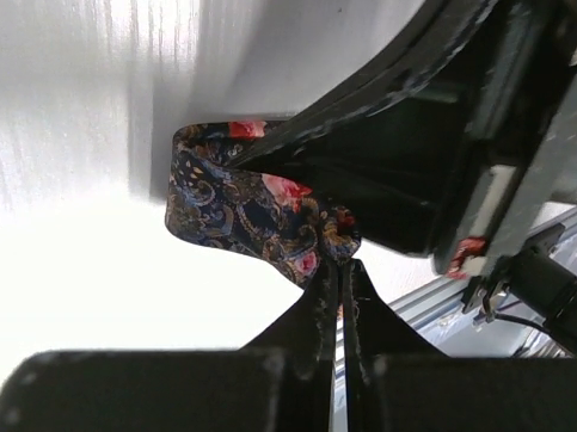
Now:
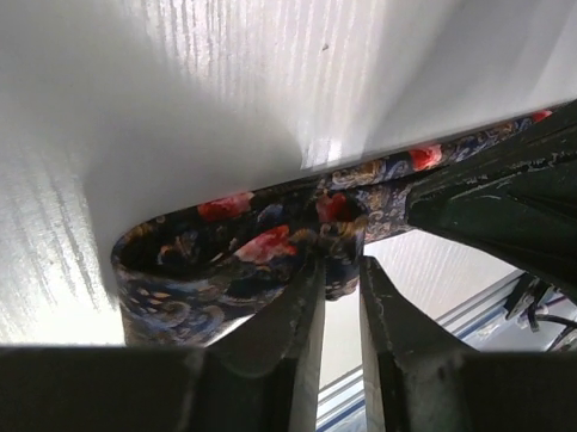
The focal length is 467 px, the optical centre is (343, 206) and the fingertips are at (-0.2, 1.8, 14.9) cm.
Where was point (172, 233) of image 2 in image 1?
[205, 138]
